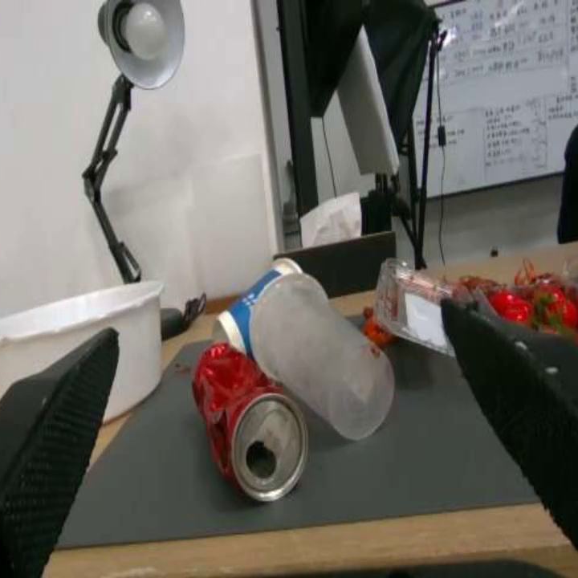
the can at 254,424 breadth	6.7 centimeters
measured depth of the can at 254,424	25.0 centimeters
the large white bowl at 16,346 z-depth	36.6 centimeters
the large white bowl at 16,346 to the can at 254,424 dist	25.0 centimeters
